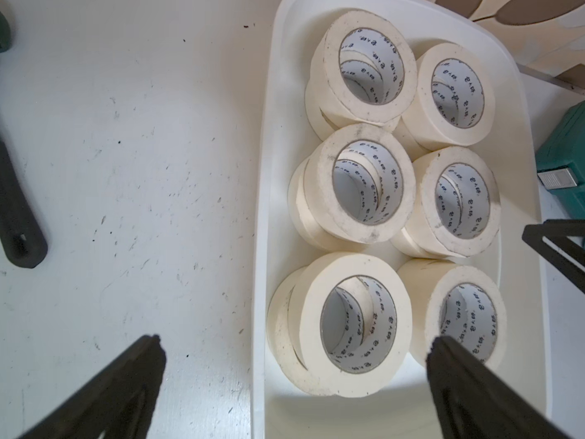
For the cream masking-tape roll seen at [354, 368], is its width over 300 mm?
A: No
B: Yes

A

Tell me how far into the scene the cream masking-tape roll seen at [354, 368] sits, measured from the camera.
A: 688 mm
B: 415 mm
C: 251 mm

C

